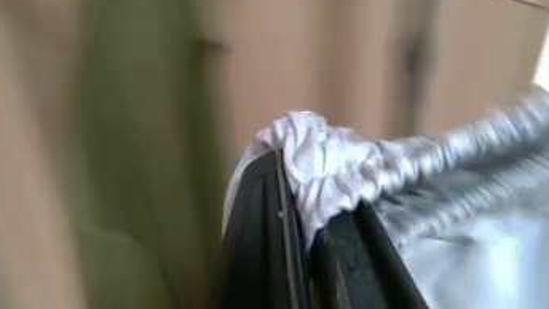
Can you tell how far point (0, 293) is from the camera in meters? 0.639
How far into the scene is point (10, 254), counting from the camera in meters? 0.622
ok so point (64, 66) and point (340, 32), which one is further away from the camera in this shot point (340, 32)
